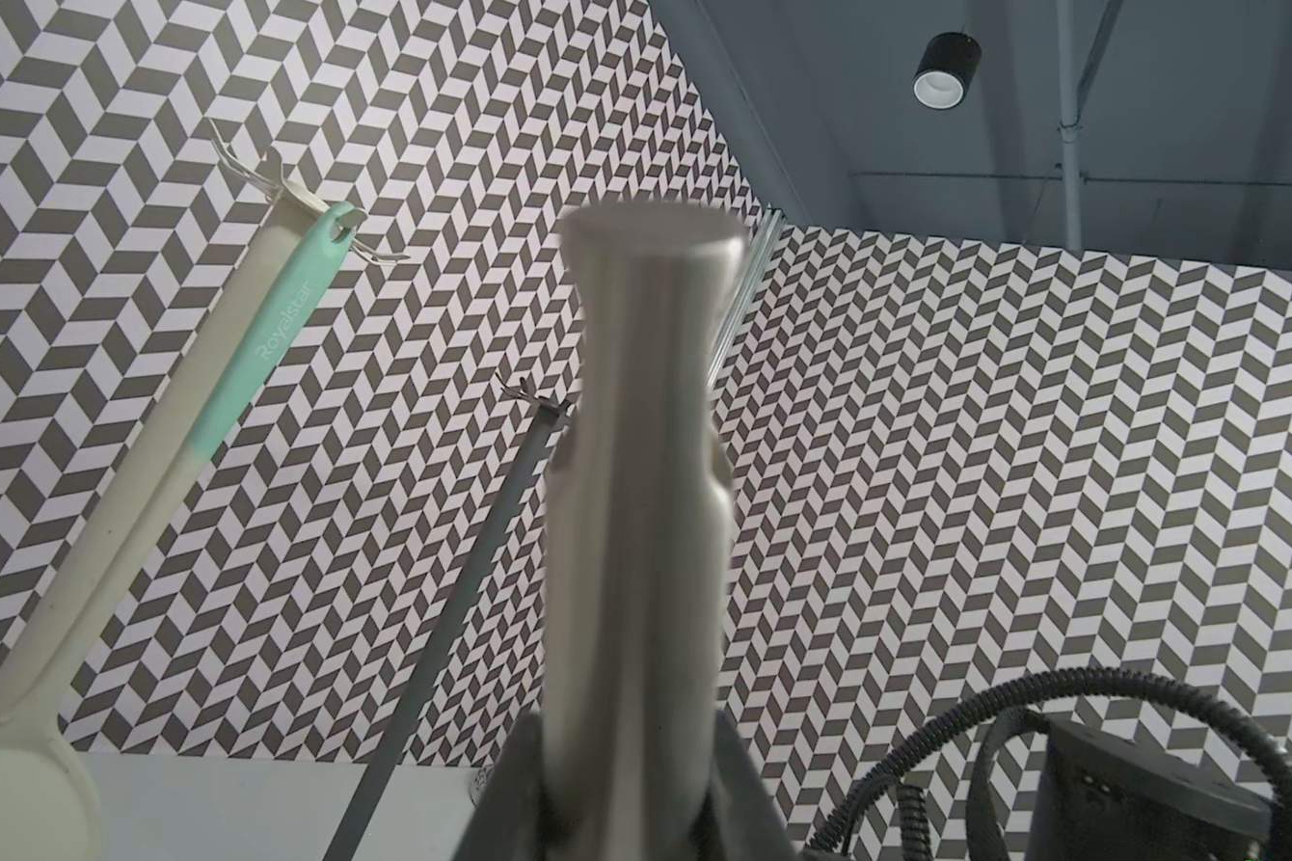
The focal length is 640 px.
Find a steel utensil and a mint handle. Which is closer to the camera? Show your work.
Steel utensil: at (645, 440), depth: about 5.9 cm
Mint handle: at (250, 358), depth: about 27.2 cm
Compare the depths: 5.9 < 27.2
Answer: steel utensil
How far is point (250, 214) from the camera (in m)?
0.553
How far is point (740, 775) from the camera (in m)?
0.072
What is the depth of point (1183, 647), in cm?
65.5
